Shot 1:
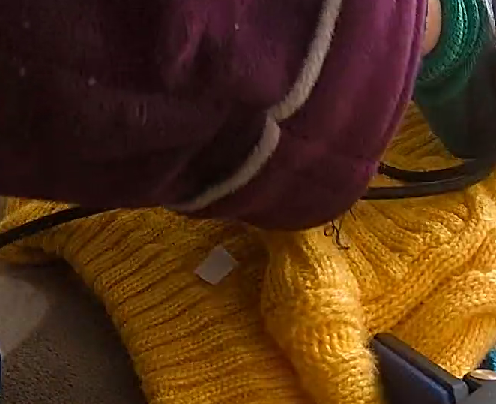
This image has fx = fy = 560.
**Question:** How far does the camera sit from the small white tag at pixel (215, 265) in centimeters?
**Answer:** 16.8 cm.

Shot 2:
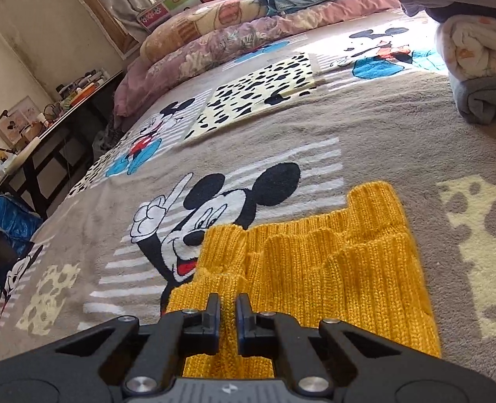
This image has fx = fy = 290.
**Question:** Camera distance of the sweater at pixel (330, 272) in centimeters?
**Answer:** 15.8 cm.

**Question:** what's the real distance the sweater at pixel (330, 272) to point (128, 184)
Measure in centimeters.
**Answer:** 45.1 cm.

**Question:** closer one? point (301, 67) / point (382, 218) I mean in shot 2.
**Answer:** Point (382, 218).

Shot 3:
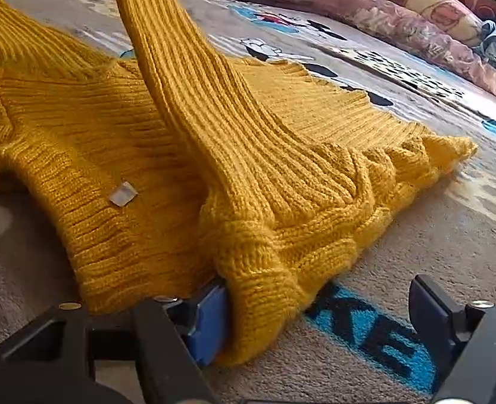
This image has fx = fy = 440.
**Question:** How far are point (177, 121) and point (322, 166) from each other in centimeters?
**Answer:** 6.5 cm.

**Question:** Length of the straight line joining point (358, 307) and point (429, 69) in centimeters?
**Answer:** 104.4 cm.

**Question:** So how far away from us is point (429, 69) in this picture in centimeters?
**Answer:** 106.2 cm.

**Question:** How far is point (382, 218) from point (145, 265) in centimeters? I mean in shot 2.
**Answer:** 24.4 cm.

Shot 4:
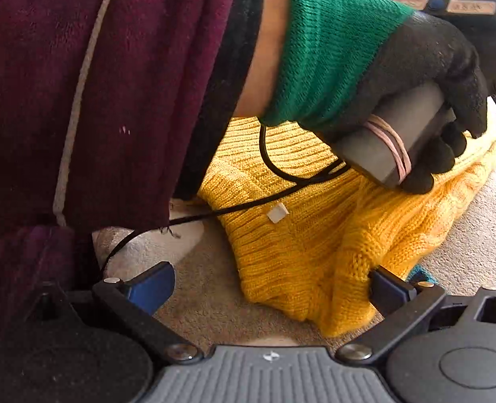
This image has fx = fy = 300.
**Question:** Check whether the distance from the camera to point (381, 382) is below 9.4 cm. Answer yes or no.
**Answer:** Yes.

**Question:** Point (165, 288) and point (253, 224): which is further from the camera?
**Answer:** Point (253, 224).

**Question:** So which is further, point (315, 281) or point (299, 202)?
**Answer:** Point (299, 202).

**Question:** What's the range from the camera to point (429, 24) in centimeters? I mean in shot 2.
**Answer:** 49.1 cm.

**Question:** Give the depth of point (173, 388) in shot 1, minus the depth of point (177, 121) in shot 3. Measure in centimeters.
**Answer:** -4.6 cm.

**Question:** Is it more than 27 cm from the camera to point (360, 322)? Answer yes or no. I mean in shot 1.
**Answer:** No.

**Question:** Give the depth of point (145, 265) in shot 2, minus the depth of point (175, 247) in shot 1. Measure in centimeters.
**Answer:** 13.1 cm.

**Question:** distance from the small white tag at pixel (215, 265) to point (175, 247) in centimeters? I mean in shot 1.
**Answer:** 1.4 cm.

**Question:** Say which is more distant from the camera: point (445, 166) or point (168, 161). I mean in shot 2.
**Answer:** Point (168, 161).

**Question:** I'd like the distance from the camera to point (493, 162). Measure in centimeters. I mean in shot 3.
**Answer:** 46.0 cm.

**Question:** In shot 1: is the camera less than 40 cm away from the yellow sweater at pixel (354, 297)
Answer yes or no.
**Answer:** Yes.

